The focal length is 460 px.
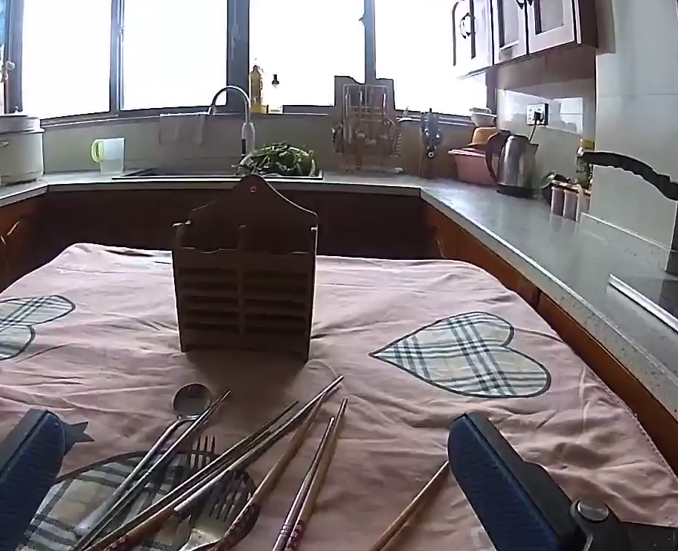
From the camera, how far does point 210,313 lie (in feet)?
1.527

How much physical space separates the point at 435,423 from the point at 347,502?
0.123m

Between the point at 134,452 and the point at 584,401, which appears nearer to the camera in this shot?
the point at 134,452

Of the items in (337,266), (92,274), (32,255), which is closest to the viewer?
(92,274)

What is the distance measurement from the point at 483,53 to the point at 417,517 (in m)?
1.718

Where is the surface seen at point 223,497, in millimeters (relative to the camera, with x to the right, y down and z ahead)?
(-73, 150, 276)

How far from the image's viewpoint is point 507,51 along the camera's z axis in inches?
52.65

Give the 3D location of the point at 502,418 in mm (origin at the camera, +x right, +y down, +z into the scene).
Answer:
(150, 124, 378)

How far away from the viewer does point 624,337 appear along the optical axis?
0.445 metres

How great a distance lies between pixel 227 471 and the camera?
29.4 centimetres

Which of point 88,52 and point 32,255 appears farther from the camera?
point 88,52

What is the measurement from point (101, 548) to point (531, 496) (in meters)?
0.256

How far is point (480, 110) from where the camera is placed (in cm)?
210.8

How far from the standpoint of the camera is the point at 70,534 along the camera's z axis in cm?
21.7

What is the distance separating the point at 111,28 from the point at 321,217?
5.381 ft

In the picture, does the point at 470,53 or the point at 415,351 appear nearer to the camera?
the point at 415,351

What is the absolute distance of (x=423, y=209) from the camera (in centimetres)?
153.8

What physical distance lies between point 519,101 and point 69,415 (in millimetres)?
2118

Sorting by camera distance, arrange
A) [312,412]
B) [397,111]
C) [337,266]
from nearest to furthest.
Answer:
[312,412] → [337,266] → [397,111]

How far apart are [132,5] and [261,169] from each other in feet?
4.352

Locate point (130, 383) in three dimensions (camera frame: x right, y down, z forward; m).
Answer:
(-0.196, 0.104, 0.396)

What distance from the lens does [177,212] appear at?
1.566 metres

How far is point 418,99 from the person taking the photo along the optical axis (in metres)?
2.189
